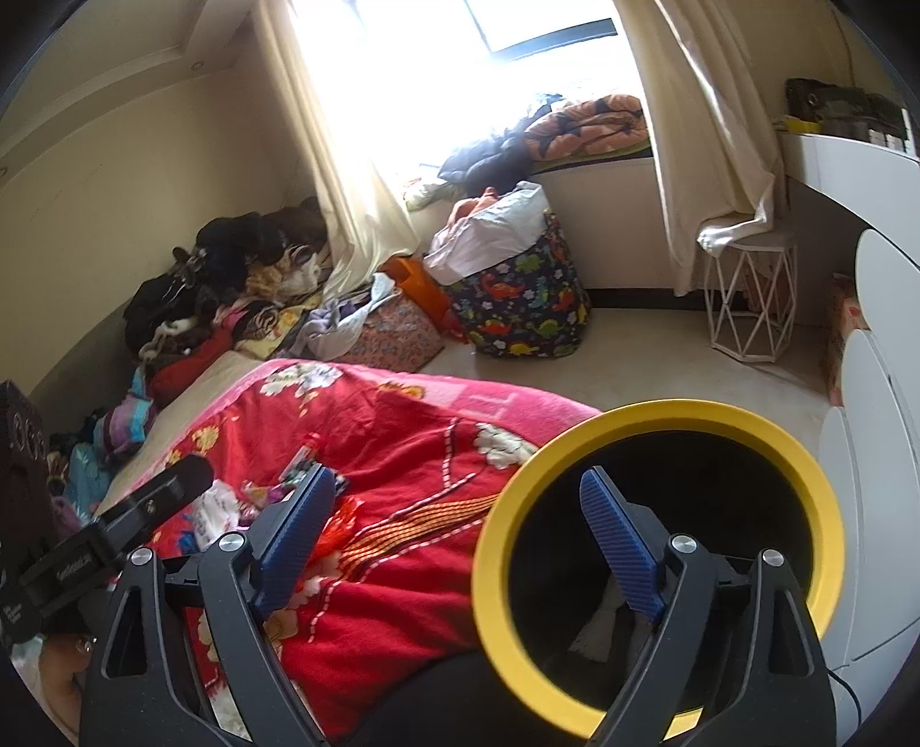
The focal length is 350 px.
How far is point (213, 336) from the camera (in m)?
1.461
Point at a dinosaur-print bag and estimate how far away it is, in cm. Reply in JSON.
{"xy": [528, 304], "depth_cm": 117.7}
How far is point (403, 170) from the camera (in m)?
1.731
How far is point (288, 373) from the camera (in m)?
0.718
